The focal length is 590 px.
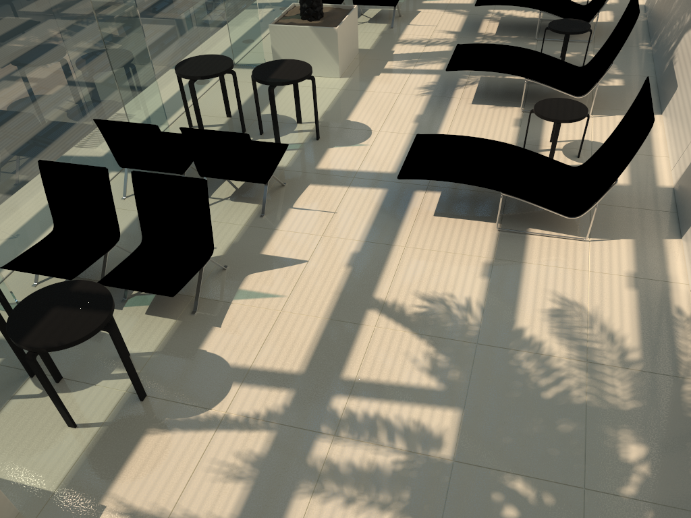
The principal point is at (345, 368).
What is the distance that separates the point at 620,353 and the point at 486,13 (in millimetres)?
8099

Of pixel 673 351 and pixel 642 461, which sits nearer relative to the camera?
pixel 642 461

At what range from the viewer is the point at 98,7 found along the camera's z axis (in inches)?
232

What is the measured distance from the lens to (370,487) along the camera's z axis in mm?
3765

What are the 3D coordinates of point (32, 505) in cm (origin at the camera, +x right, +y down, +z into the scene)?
(-201, 88, 378)

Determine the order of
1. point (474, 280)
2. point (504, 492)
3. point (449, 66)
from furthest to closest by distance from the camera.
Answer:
point (449, 66), point (474, 280), point (504, 492)

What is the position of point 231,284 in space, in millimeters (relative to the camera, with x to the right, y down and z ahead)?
(-1020, -744, 5245)

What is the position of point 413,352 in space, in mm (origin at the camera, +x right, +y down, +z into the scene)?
(527, -125, 4573)

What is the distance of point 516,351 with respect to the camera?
4.53 meters

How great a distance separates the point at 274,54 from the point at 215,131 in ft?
12.3

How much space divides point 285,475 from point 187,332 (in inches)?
65.8

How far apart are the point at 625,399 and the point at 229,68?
5.57 metres

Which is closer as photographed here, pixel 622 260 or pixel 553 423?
pixel 553 423

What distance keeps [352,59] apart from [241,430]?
6.90 m

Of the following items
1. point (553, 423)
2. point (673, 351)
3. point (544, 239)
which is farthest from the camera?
point (544, 239)

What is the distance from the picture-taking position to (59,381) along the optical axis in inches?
178

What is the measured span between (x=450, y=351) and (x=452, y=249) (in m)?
1.35

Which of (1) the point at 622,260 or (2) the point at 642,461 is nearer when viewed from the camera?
(2) the point at 642,461

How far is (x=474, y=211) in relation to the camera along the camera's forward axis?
5.88 metres

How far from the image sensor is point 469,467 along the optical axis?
383 centimetres

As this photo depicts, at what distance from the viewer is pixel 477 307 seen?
4900 millimetres

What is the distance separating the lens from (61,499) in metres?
3.80

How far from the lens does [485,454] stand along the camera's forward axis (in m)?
3.89
